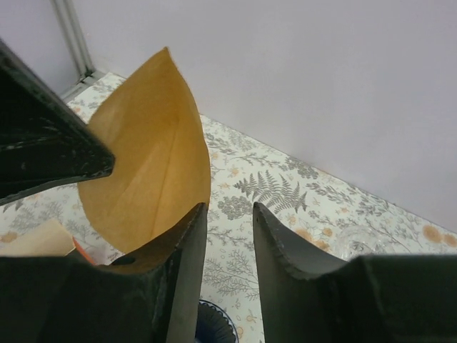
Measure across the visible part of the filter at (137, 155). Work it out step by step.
Actual span ~ 7.5 cm
Edges: (79, 192), (199, 118)
Span in pixels = sqrt((199 - 79)**2 + (192 - 118)**2) = 141 px
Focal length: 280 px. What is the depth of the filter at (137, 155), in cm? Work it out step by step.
Depth = focal length * actual span / span in pixels = 280 * 7.5 / 141 = 14.9 cm
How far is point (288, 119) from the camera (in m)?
0.576
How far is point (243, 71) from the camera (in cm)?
53.8
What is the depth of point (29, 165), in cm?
11.1
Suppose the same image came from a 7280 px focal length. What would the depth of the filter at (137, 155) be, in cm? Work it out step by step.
Depth = focal length * actual span / span in pixels = 7280 * 7.5 / 141 = 387.2 cm
